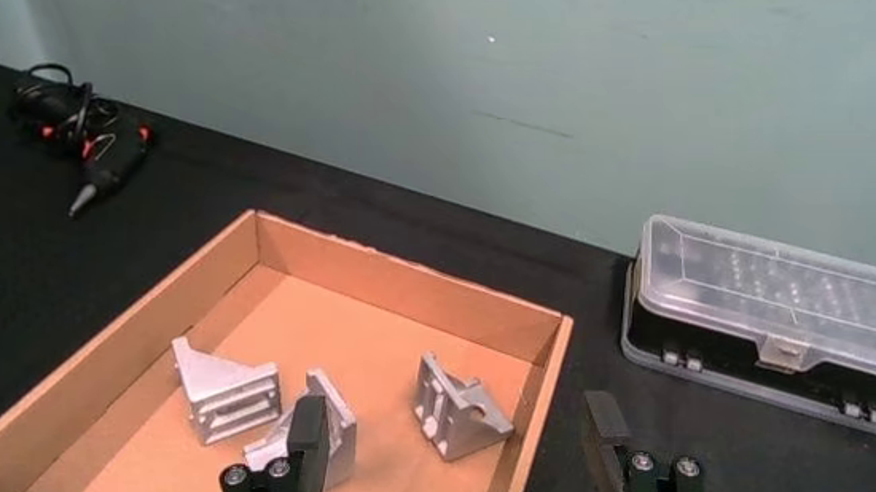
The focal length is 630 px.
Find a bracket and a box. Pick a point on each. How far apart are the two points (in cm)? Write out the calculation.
Bracket: pixel (233, 395), depth ≈ 27.6 cm
Box: pixel (91, 481), depth ≈ 27.0 cm
Gap across the image ≈ 7.0 cm
Depth gap = 27.6 - 27.0 = 0.6 cm
Straight-line distance = sqrt(gap across the image^2 + depth gap^2) = sqrt(7.0^2 + 0.6^2) = 7.0 cm
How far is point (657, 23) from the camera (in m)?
0.62
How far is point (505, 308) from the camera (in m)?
0.34
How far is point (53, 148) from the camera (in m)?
0.49
